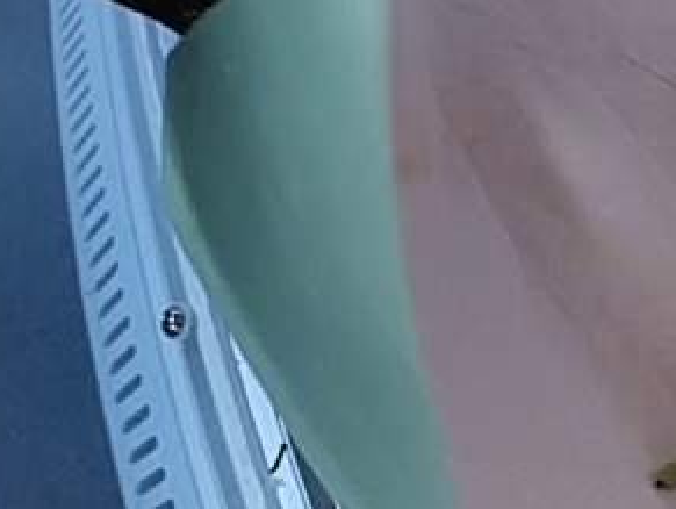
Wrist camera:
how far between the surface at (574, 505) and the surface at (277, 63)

107 millimeters.

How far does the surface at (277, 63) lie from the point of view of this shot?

104 millimeters.

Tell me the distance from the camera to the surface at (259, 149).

105 millimeters.

